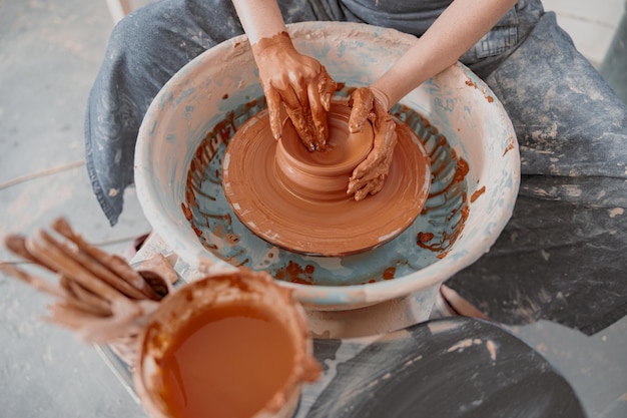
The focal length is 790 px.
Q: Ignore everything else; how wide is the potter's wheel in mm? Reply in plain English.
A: Just about 283 millimetres.
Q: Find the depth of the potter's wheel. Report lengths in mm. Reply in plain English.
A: That's 1112 millimetres.
